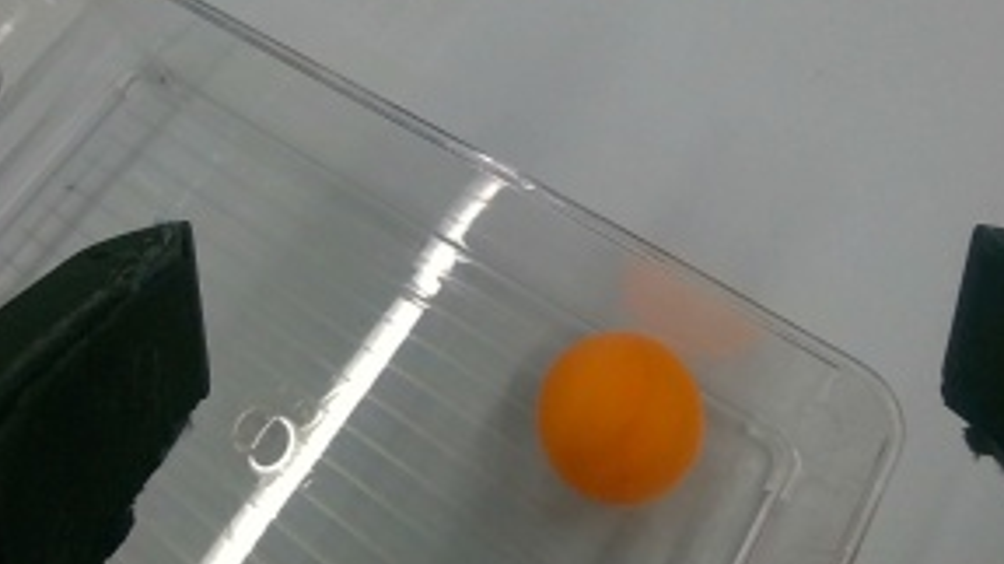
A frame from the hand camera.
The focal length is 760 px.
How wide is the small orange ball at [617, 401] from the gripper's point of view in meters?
Roughly 0.037 m.
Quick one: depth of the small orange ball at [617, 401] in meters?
0.171 m, roughly.
